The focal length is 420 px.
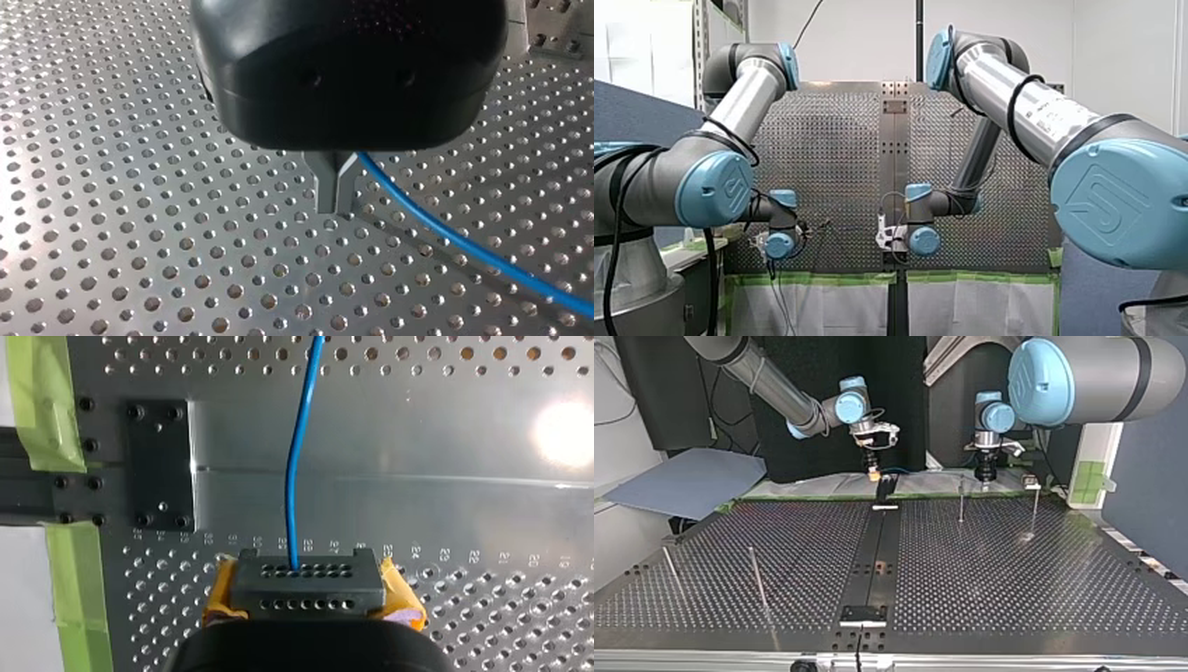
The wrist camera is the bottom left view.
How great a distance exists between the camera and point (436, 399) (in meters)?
0.280

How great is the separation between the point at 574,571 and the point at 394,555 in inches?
4.80

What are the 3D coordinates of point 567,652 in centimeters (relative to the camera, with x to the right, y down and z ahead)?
(19.7, 9.9, 30.9)

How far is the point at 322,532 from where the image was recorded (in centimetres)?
31.8

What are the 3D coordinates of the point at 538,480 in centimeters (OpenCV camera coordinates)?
(16.0, -2.3, 28.3)

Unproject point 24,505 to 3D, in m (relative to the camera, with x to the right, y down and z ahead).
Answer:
(-0.233, -0.009, 0.359)

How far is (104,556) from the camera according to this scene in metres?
0.354

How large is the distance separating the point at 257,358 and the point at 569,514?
237 mm

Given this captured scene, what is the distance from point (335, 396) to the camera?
29.1 centimetres

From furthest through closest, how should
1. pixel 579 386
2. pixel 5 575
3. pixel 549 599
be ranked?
pixel 5 575
pixel 549 599
pixel 579 386

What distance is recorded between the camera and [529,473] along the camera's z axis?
283 mm

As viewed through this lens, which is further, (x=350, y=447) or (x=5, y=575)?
(x=5, y=575)

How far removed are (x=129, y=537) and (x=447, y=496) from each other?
249 mm

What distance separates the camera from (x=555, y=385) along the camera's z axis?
0.874 feet

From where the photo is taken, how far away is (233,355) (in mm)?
295

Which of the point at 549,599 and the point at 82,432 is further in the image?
the point at 82,432

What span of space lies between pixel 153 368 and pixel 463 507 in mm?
242

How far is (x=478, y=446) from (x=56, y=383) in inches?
12.20

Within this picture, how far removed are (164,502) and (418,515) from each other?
193 mm

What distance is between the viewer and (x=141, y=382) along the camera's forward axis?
31.1 cm

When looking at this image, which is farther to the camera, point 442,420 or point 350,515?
point 350,515

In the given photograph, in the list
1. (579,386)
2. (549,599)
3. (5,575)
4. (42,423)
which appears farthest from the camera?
(5,575)

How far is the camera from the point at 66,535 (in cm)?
35.4
